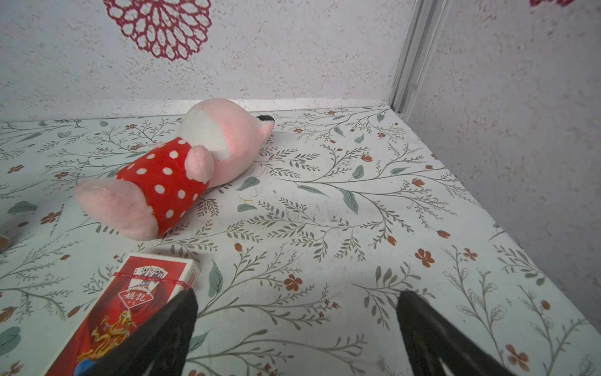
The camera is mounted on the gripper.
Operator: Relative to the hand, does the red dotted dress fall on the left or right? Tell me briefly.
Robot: Confirmed: left.
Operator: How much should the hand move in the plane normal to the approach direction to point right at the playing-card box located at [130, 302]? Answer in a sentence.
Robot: It's 12.2 cm left and 5.5 cm down in the gripper's frame.
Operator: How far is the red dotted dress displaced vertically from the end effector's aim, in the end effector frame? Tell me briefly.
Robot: Roughly 0.6 cm up.
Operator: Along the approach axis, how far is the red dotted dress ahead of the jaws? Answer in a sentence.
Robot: It's 11.5 cm.
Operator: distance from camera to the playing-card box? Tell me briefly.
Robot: 15.4 cm, roughly.
